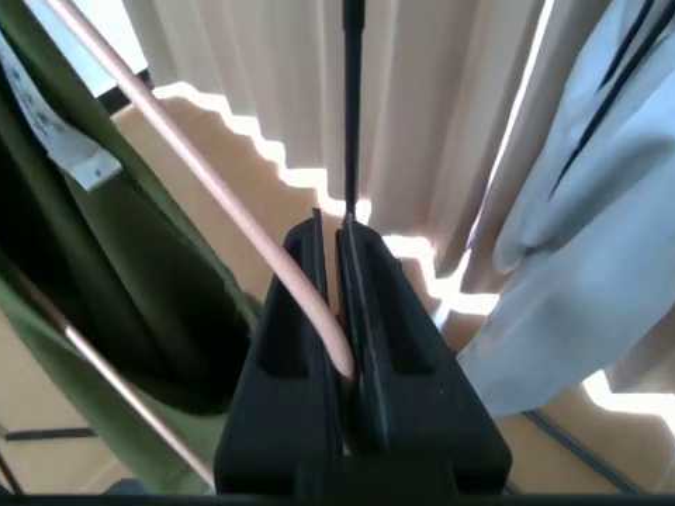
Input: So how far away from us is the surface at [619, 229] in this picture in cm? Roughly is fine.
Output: 24
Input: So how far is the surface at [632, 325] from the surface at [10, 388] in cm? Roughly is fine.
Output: 132
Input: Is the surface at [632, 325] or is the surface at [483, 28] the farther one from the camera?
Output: surface at [483, 28]
